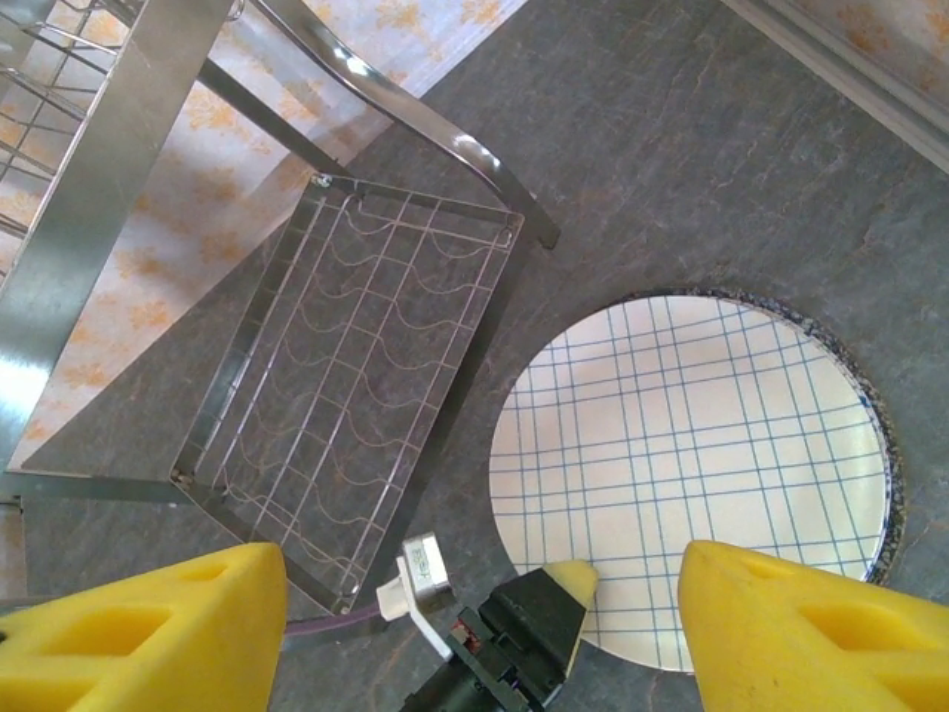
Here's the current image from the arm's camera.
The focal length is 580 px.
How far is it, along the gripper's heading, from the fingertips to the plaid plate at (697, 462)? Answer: About 27.2 cm.
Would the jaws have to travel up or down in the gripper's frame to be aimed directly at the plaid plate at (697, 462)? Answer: Shift down.
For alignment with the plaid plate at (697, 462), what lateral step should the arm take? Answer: 15.6 cm to the right, roughly.
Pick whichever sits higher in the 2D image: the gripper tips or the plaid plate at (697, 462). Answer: In the 2D image, the plaid plate at (697, 462) appears higher than the gripper tips.
